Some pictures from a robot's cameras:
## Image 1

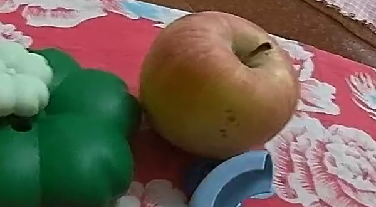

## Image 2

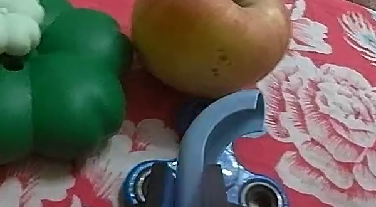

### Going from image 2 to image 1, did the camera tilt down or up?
up

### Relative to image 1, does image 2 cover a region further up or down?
down

